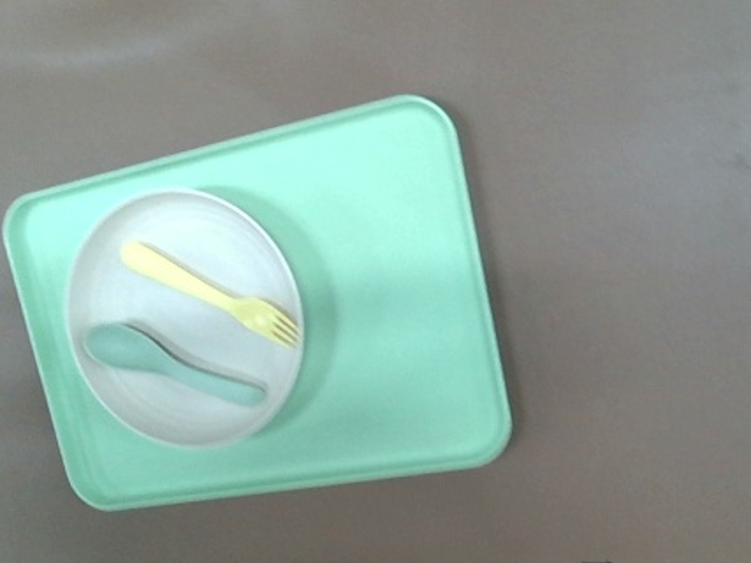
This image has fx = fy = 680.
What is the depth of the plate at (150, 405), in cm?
52.1
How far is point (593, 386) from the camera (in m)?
0.477
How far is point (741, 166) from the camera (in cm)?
43.6
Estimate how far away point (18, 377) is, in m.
0.577
